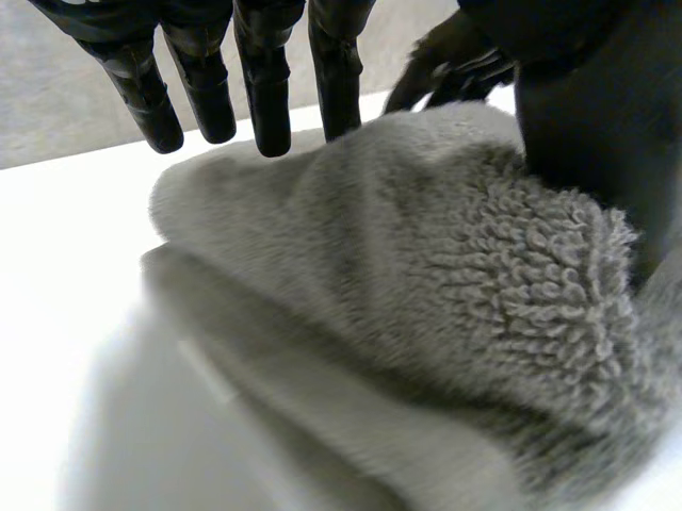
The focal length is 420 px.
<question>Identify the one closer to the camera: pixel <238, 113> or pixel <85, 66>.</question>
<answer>Pixel <85, 66></answer>
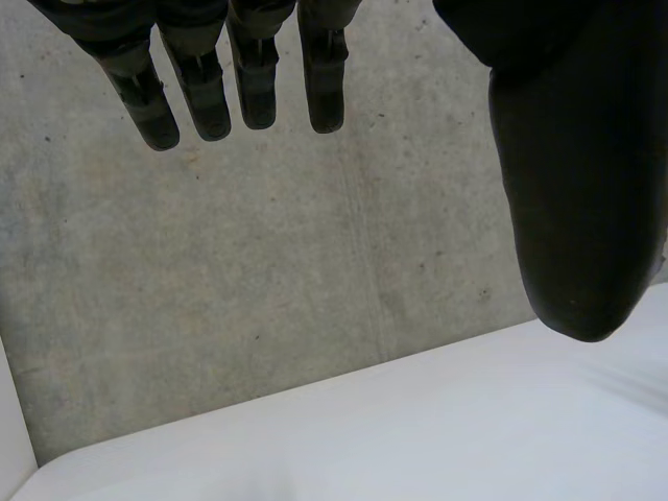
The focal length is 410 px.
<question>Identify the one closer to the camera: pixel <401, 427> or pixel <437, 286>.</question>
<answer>Pixel <401, 427></answer>
